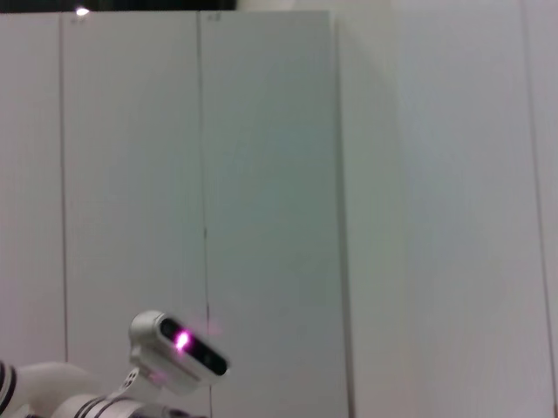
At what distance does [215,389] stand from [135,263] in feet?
1.299

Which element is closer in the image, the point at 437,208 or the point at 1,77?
the point at 437,208

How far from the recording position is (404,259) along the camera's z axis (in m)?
1.013

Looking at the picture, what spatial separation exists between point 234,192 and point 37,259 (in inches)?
21.30

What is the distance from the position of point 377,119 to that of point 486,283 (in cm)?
50.1

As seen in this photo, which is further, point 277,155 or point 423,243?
point 277,155

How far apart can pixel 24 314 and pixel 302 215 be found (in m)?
0.772

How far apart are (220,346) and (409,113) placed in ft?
2.632

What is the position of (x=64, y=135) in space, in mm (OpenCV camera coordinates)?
(-586, -201, 1413)

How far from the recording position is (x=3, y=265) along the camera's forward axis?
1.391m

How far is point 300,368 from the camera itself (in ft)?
4.599

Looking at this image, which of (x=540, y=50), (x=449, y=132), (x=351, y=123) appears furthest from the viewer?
(x=351, y=123)

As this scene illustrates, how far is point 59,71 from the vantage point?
1418 mm

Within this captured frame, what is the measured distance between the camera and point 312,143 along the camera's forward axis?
143.3 cm

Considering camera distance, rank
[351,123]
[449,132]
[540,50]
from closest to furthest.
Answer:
[540,50], [449,132], [351,123]

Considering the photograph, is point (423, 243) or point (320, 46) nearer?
point (423, 243)

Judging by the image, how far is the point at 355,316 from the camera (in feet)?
4.401

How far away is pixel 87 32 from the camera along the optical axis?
56.07 inches

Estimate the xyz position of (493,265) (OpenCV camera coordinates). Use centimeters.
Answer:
(28.4, 7.4, 72.5)

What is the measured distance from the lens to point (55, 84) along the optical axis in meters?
1.416

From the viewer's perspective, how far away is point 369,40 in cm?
117.7

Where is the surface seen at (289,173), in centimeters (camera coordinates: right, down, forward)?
(1.1, -10.1, 142.9)

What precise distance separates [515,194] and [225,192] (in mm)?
877
